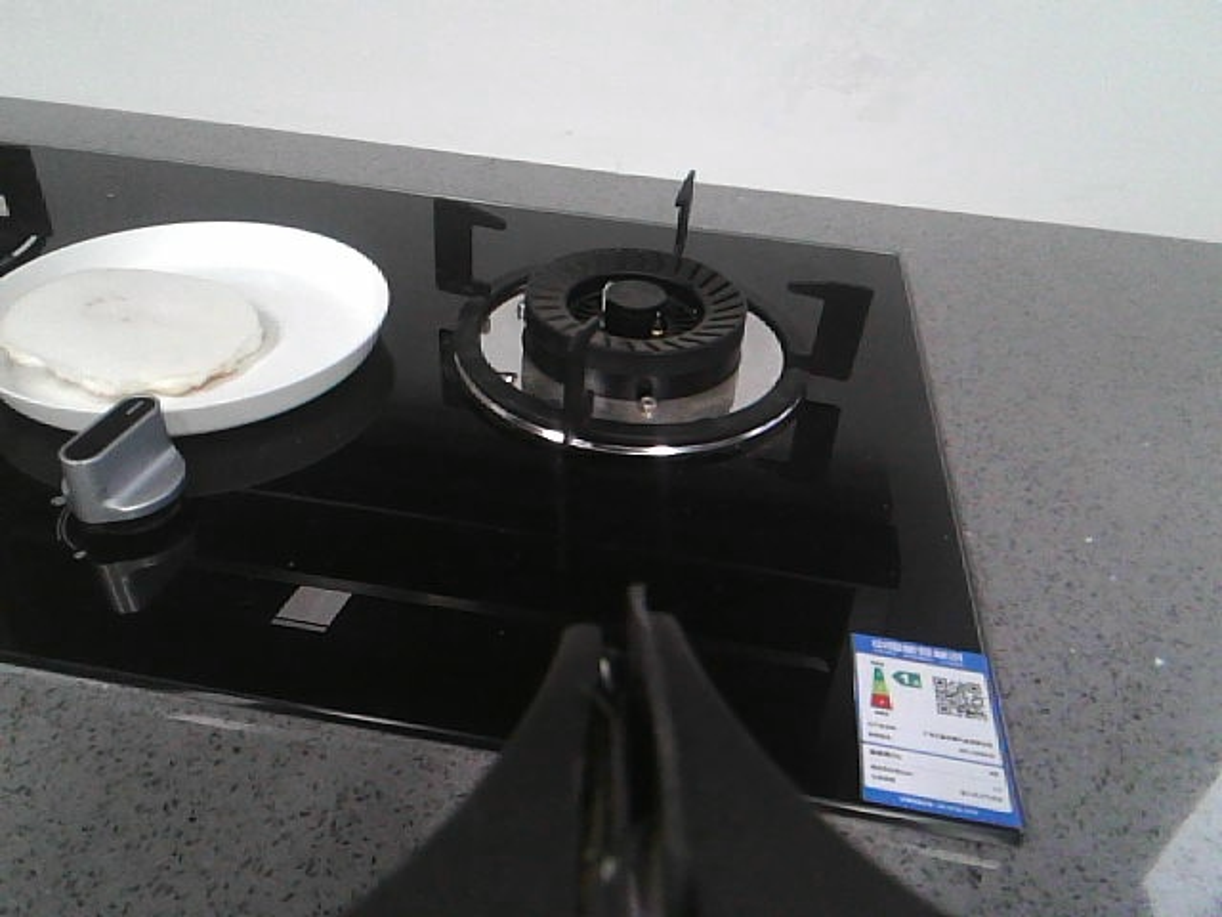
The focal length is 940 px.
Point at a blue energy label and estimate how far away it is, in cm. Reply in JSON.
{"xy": [934, 726], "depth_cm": 30.2}
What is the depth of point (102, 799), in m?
0.269
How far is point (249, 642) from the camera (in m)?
0.314
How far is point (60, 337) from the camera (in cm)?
40.8
